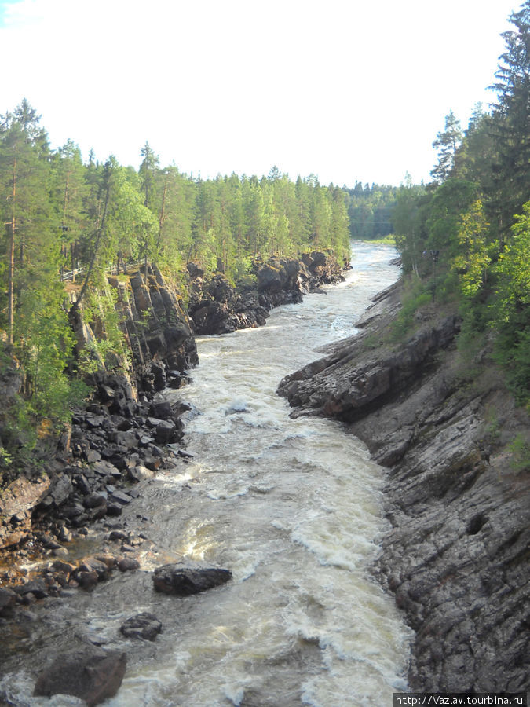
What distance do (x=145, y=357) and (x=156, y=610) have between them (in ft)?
93.9

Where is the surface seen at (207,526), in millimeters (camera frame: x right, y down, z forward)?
(-2556, 7721, 22766)

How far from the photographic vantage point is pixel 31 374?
25.2 m

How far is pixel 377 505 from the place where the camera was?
24156 millimetres

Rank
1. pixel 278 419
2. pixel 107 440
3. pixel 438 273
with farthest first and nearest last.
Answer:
1. pixel 438 273
2. pixel 278 419
3. pixel 107 440

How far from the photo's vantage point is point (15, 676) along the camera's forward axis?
1424 cm

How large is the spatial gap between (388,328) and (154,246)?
28.0 meters

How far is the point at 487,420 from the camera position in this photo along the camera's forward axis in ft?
77.3

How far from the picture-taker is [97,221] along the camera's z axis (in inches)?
1459

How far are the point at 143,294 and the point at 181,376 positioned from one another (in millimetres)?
9080

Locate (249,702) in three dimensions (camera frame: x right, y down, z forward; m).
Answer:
(-0.42, 9.33, 13.65)

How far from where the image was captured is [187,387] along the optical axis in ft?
140

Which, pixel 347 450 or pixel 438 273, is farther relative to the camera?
pixel 438 273

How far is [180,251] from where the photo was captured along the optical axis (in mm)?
75000

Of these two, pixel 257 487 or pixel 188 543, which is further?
pixel 257 487

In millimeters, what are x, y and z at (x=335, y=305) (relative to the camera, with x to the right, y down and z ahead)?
(10660, -7166, 77000)

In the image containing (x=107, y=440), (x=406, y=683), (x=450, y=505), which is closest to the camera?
(x=406, y=683)

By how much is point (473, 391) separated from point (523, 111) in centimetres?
1901

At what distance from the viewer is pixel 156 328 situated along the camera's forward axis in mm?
46469

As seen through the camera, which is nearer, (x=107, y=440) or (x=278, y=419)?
(x=107, y=440)

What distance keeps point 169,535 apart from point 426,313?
77.4 ft

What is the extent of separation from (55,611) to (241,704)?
24.1ft

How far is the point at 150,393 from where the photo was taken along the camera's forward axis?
40.9 meters
